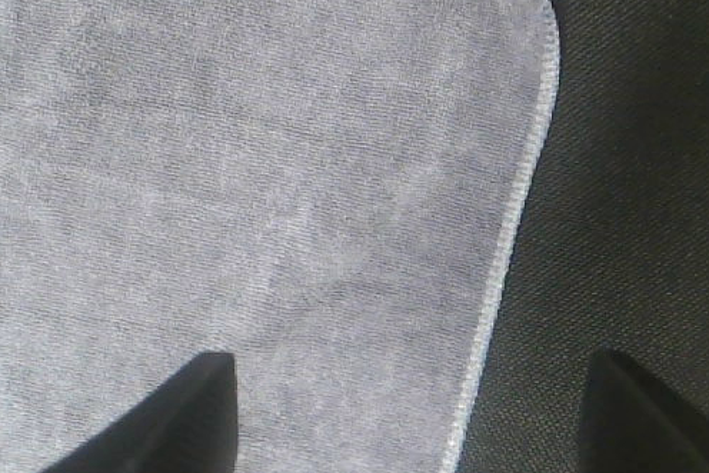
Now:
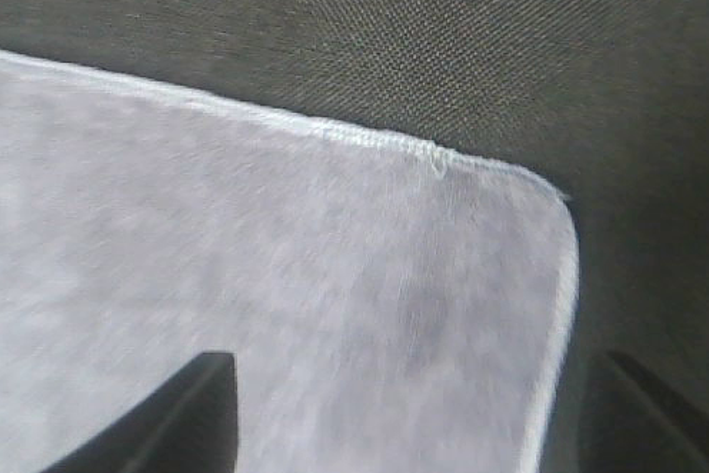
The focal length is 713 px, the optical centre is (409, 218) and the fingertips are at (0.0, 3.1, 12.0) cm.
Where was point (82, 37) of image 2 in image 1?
out of view
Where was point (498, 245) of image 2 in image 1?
[482, 51]
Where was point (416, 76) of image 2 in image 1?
out of view
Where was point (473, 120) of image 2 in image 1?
out of view
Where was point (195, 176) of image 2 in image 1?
out of view
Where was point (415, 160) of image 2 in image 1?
out of view
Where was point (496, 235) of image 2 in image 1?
[481, 41]
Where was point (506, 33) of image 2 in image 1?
out of view
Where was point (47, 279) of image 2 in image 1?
[43, 82]
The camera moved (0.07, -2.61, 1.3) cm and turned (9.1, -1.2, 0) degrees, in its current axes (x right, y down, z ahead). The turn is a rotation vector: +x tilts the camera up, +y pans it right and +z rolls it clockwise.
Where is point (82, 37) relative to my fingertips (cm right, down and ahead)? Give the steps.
In image 1: out of view, so can't triangulate
Estimated depth ≈ 23.9 cm
Right of the camera ≈ -10.8 cm
Down from the camera ≈ -6.0 cm
From the fingertips = (right, down, depth) − fingertips = (-10.8, -6.0, 23.9) − (0.0, 3.1, 12.0) = (-10.8, -9.1, 11.9) cm
If I closed now, would that point be between the fingertips? no
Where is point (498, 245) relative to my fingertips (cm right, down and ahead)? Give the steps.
In image 1: (482, 51)
Lens distortion: small
With the camera's turn undone = (482, 51) rotated by (-9.1, 1.2, 0) degrees = (495, 167)
Parallax in y = 167 − 245 = -78 px
Pixels from centre = 167 − 218 = -51 px
Depth = (focal length × move down − pixels from centre × move ahead) / parallax = (713 × (-2.61) − (-51) × 1.3) / (-78) = (-1860.93 − (-66.3)) / (-78) = -1794.63 / (-78) = 23.0 cm
Right of the camera = (x − centre x) × depth / focal length = (498 − 409) × 23.0 / 713 = 2.9 cm
Down from the camera = (y − centre y) × depth / focal length = (245 − 218) × 23.0 / 713 = 0.9 cm
From the fingertips = (right, down, depth) − fingertips = (2.9, 0.9, 23.0) − (0.0, 3.1, 12.0) = (2.9, -2.2, 11.0) cm
If I closed now, would that point be between the fingertips? no
